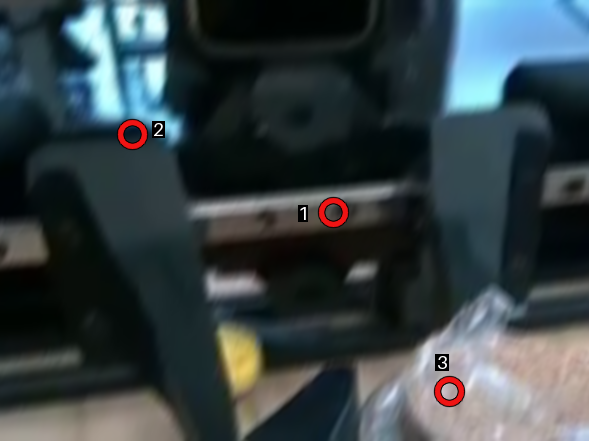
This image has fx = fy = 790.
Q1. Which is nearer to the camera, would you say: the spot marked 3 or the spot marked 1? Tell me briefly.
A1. The spot marked 3 is the nearer one.

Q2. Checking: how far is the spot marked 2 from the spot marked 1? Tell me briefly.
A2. Approximately 5.0 cm.

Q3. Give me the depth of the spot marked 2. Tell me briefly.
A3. The spot marked 2 sits about 16.7 cm away.

